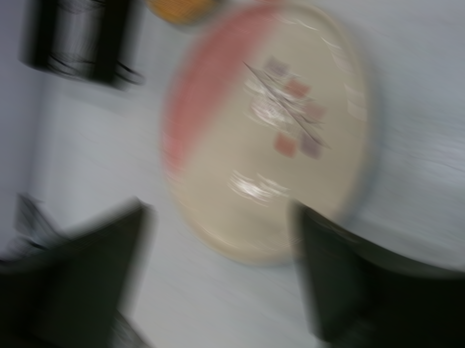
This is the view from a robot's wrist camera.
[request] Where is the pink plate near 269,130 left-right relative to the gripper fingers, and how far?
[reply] Approximately 3.4 centimetres to the right.
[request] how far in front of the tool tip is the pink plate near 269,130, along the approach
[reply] Approx. 8.8 centimetres.
